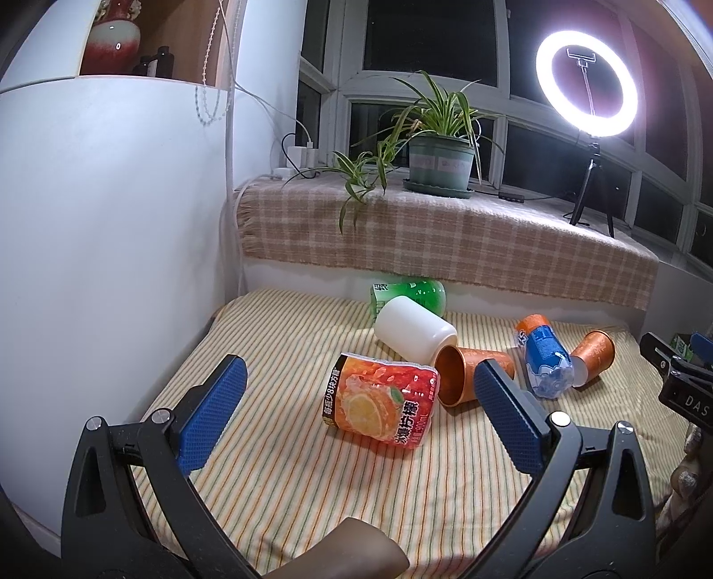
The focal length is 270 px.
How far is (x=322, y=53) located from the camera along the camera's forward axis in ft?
2.822

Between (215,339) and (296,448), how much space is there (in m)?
0.228

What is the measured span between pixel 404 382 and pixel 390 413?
0.030 meters

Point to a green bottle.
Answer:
(412,293)

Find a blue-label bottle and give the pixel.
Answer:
[544, 361]

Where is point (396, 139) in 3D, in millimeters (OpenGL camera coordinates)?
(62, 223, -386)

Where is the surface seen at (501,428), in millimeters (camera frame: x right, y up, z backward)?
(50, -51, -76)

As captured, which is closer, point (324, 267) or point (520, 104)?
point (324, 267)

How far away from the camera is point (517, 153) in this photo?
0.977m

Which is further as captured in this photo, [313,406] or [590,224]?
[590,224]

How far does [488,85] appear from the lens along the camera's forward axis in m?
0.852

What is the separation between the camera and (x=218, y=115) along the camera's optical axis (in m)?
0.379

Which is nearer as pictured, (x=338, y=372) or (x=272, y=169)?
(x=338, y=372)

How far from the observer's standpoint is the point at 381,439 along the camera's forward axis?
0.735 feet

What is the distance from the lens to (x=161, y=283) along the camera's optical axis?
0.339 meters

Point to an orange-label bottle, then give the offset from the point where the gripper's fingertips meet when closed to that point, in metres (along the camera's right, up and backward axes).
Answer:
(381, 408), offset (0.021, -0.073, -0.088)

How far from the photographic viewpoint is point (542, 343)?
31.3 centimetres

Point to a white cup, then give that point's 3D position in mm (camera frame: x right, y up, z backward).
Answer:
(415, 334), at (73, -66, -336)

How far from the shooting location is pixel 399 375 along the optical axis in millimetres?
235

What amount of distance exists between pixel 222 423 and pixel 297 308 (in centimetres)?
39.8

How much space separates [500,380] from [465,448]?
0.220m
